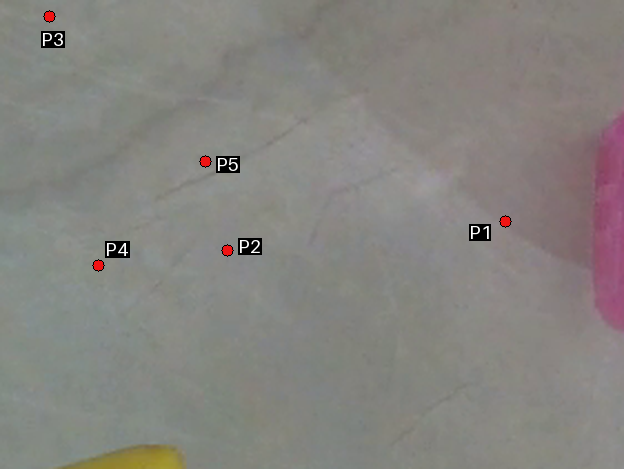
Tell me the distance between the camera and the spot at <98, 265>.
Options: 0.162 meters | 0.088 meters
0.162 meters
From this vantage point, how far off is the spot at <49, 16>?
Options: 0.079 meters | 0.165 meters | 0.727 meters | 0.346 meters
0.165 meters
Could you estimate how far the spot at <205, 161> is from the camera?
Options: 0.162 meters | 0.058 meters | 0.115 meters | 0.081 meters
0.162 meters
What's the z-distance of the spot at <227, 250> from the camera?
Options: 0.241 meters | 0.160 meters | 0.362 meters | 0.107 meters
0.160 meters
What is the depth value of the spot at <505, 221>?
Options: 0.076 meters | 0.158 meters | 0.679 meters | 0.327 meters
0.158 meters
